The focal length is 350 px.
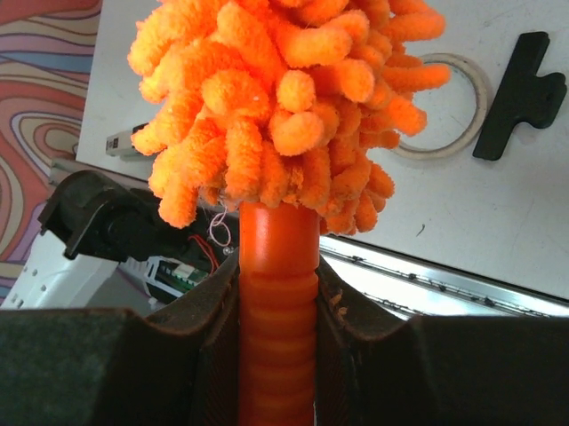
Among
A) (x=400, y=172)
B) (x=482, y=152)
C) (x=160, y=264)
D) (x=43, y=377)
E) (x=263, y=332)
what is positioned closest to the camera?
(x=43, y=377)

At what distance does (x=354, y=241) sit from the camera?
0.341 m

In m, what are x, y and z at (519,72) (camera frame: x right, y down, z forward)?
(0.183, -0.112, 0.270)

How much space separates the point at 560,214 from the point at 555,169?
3.4 centimetres

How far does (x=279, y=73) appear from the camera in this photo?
3.46 inches

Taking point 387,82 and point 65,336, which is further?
point 387,82

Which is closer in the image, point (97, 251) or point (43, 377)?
point (43, 377)

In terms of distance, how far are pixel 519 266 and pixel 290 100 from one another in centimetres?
27.2

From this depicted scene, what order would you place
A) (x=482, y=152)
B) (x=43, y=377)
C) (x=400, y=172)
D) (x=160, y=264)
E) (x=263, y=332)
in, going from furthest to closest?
(x=160, y=264) → (x=400, y=172) → (x=482, y=152) → (x=263, y=332) → (x=43, y=377)

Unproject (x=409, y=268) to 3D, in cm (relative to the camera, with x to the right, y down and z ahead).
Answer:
(11.3, 4.7, 31.6)

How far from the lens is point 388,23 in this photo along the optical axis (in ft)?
0.336

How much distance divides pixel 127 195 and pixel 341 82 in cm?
28.7

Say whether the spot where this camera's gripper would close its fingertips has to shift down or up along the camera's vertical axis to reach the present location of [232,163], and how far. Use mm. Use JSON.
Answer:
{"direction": "up", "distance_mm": 30}

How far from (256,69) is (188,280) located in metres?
0.364

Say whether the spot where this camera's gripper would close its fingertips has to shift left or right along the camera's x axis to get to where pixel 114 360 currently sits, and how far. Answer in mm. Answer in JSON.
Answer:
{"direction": "left", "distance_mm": 16}

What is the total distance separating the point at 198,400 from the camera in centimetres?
6.5

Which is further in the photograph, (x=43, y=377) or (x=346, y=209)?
(x=346, y=209)

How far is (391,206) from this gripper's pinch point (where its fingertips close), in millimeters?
201

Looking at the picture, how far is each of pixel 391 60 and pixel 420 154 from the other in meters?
0.214

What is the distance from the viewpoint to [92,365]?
1.27 inches

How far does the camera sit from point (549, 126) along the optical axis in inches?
10.49

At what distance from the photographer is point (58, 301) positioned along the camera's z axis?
0.318m

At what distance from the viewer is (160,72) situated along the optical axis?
0.293ft

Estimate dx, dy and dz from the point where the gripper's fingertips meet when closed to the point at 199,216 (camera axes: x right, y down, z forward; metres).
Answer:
(-0.099, -0.018, 0.271)

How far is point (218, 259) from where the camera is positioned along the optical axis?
15.81 inches

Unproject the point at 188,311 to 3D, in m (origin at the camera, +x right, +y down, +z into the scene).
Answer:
(-0.022, 0.022, 0.082)

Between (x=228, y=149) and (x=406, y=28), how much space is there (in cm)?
6.7
